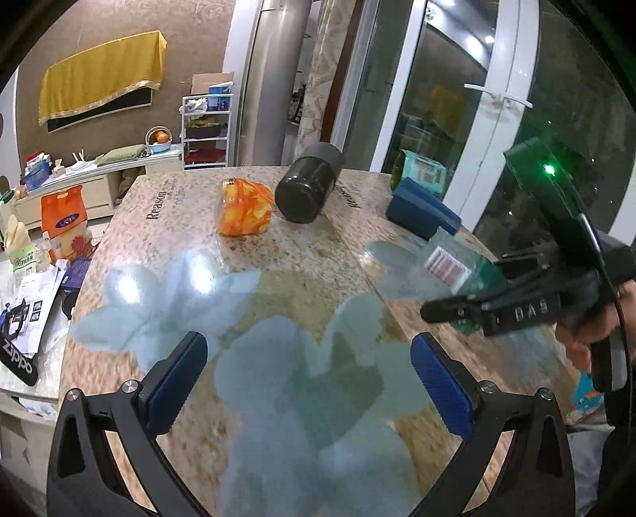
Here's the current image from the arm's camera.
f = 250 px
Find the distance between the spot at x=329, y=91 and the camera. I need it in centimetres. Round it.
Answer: Roughly 126 cm.
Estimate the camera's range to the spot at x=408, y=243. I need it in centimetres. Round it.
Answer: Somewhere near 34 cm.
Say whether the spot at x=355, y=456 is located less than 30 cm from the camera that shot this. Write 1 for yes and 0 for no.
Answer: 1
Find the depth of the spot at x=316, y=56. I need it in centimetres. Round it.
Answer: The depth is 107 cm.
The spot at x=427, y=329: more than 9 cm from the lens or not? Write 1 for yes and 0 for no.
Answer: 1
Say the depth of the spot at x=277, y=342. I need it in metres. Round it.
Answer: About 0.19 m from the camera.
